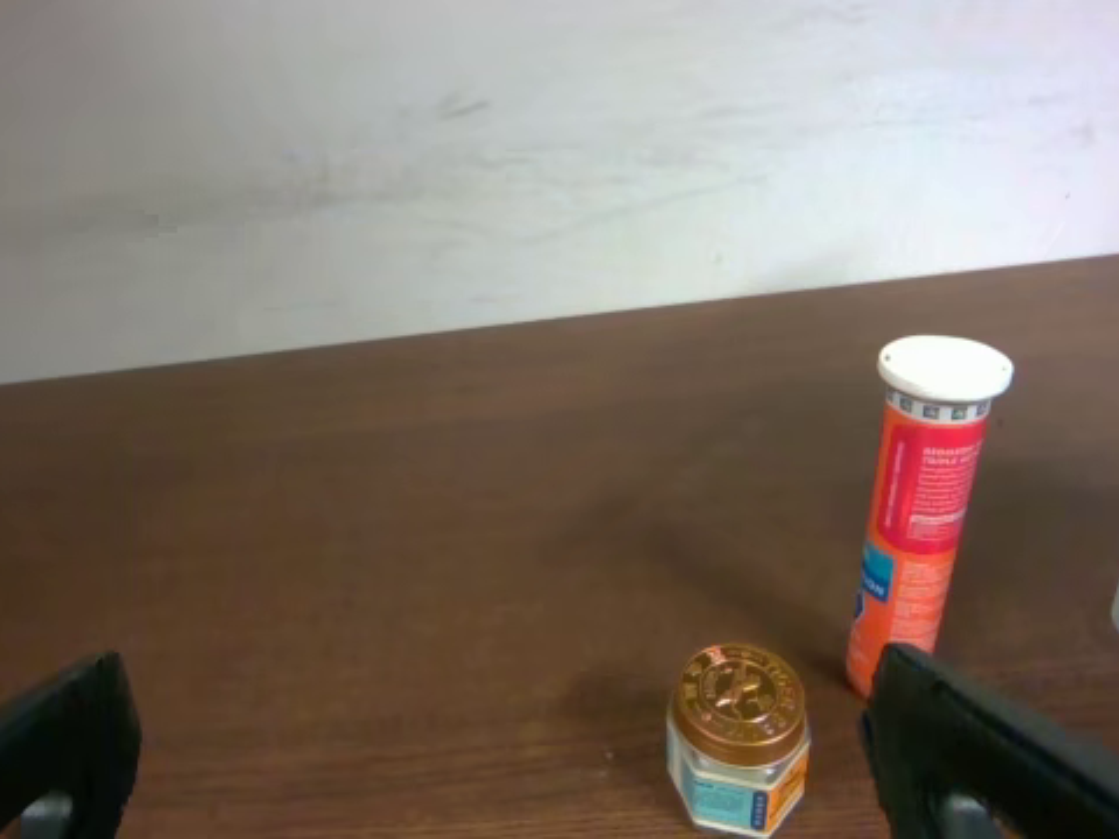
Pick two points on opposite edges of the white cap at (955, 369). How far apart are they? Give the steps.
Actual size: about 3.7 cm
Edges: (880, 369), (1012, 369)
Size in pixels = 1012 - 880 = 132 px
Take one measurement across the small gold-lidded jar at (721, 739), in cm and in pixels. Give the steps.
Actual size: about 4.1 cm
Edges: (667, 739), (807, 739)
Size in pixels = 807 - 667 = 140 px
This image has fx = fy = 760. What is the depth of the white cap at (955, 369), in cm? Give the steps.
Distance = focal length * actual size / size in pixels = 760 * 3.7 / 132 = 21.3 cm
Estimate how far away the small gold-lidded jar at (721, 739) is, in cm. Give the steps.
Distance = focal length * actual size / size in pixels = 760 * 4.1 / 140 = 22.3 cm
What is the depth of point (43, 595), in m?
0.400
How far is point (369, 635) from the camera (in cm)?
34.4
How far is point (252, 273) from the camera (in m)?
0.625
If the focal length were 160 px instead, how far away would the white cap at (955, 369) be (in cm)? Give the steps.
Distance = focal length * actual size / size in pixels = 160 * 3.7 / 132 = 4.5 cm
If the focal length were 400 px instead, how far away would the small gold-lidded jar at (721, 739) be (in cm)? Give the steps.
Distance = focal length * actual size / size in pixels = 400 * 4.1 / 140 = 11.7 cm
